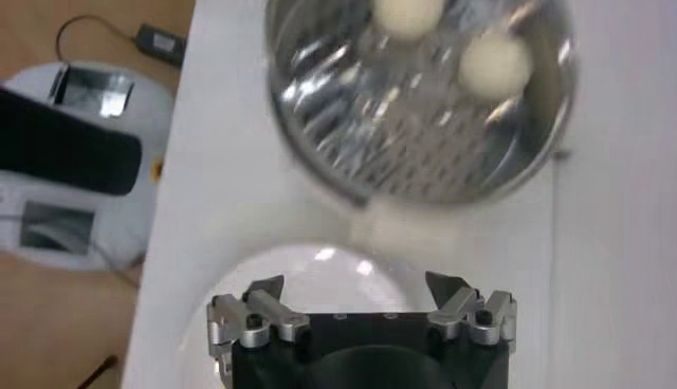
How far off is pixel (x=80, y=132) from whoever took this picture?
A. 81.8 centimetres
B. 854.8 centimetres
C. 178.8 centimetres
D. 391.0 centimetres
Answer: A. 81.8 centimetres
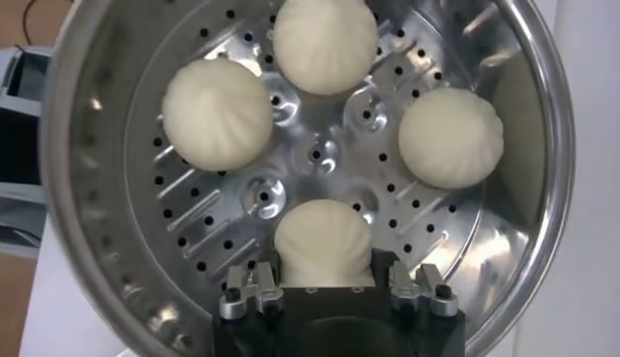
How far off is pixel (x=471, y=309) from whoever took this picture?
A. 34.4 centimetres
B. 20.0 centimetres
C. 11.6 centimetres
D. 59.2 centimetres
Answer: B. 20.0 centimetres
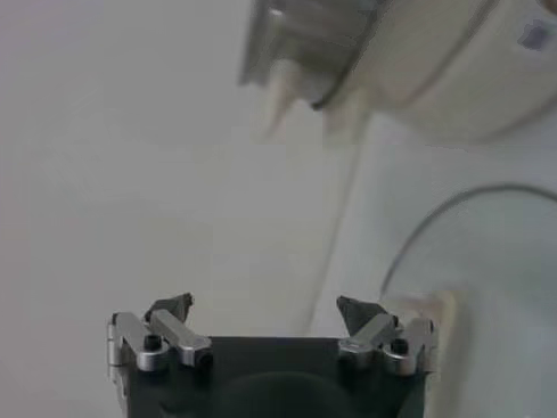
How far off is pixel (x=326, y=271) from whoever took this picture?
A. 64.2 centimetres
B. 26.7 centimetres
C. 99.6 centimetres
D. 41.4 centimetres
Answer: A. 64.2 centimetres
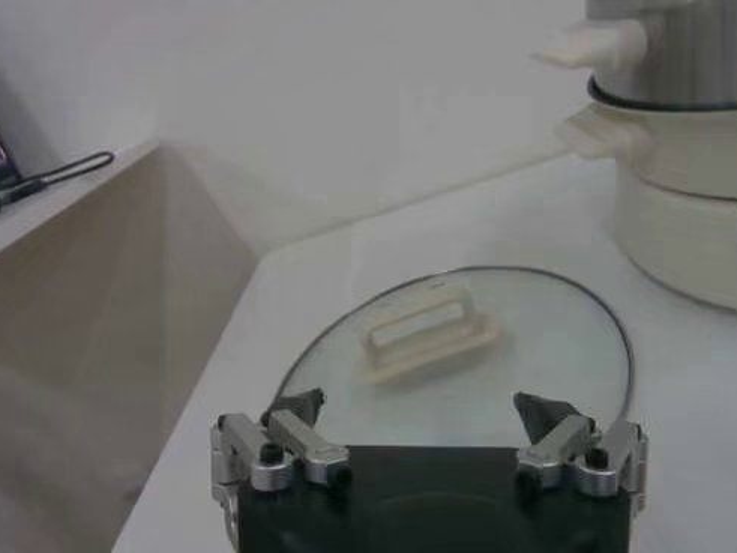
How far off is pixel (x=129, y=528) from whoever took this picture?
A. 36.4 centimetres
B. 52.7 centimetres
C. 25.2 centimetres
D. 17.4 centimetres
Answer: A. 36.4 centimetres
